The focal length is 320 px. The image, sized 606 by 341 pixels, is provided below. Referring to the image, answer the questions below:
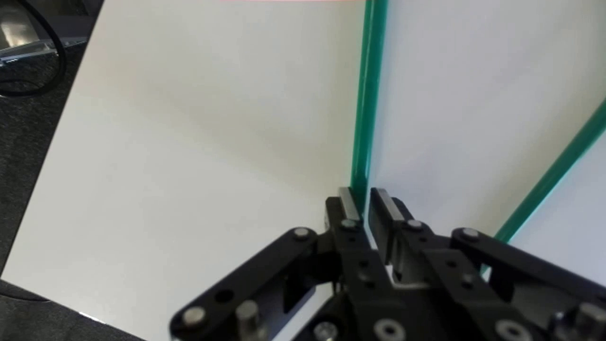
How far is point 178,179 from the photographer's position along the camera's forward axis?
6.73 inches

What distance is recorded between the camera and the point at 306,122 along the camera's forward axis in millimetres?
157

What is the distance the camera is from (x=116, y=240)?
0.19 metres

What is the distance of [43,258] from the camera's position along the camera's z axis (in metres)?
0.19

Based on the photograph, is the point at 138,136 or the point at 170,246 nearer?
the point at 138,136

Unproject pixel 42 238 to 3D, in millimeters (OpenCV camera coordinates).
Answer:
(-148, 40, 188)

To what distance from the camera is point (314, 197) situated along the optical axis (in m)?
0.17

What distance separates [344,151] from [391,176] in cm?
2.9

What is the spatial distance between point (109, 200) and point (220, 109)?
0.08 metres

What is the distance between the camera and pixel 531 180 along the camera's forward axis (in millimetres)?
168

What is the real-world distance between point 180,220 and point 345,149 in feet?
0.33

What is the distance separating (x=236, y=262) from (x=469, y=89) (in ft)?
0.50

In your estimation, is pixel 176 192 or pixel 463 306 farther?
pixel 176 192

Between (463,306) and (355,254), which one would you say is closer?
(463,306)

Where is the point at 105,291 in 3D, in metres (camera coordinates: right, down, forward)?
(-0.121, 0.077, 0.204)

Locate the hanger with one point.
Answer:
(371, 80)

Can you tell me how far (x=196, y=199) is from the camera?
176mm

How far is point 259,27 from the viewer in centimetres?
14.0
